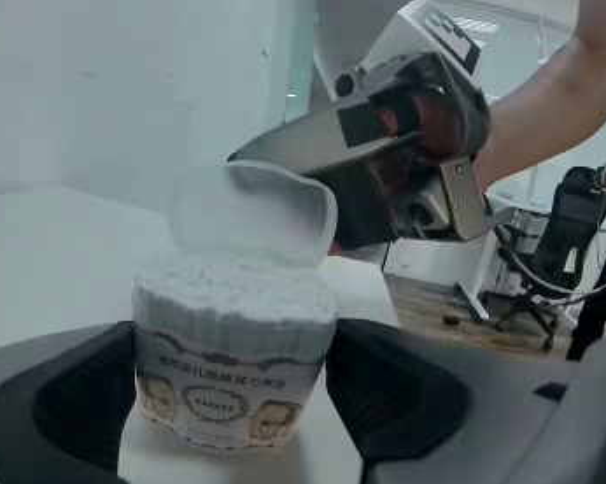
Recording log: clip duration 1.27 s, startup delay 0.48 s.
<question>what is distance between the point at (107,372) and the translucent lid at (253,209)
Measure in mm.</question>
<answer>88 mm</answer>
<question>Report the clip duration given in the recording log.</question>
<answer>The clip duration is 1.27 s.</answer>
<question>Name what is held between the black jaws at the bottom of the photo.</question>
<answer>An open container of cotton swabs</answer>
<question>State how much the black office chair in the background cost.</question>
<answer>I can't tell the chair's price from the photo.</answer>
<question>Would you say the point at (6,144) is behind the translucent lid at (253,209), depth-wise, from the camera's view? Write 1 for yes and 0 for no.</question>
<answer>1</answer>
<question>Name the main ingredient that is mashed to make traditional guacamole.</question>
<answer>Avocado</answer>
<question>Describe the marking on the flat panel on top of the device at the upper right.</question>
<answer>A black and white blocky pattern</answer>
